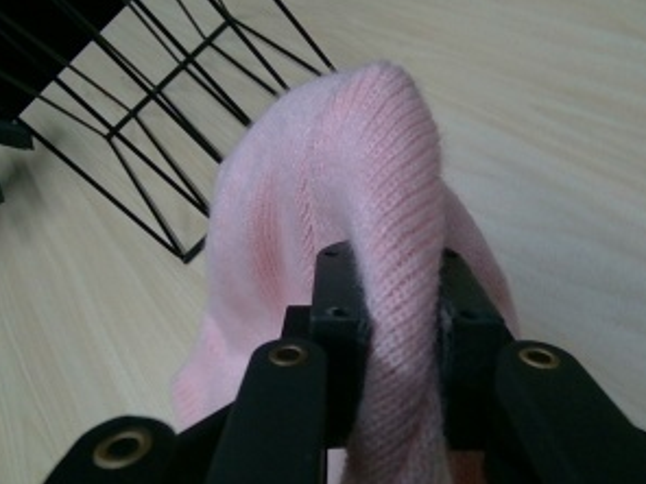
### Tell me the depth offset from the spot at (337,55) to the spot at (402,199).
-10.7 inches

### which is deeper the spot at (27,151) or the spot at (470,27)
the spot at (27,151)

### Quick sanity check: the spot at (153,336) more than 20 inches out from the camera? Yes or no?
no

